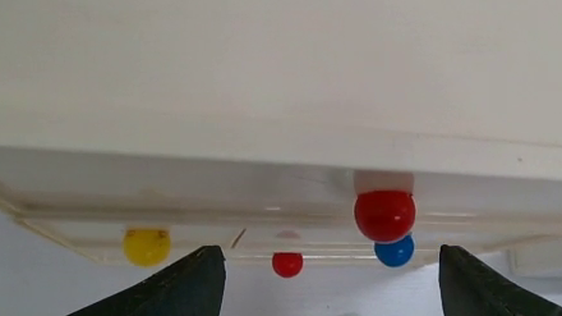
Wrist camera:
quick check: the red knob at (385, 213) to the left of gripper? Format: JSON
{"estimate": false}
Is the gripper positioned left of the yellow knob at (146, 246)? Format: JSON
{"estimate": false}
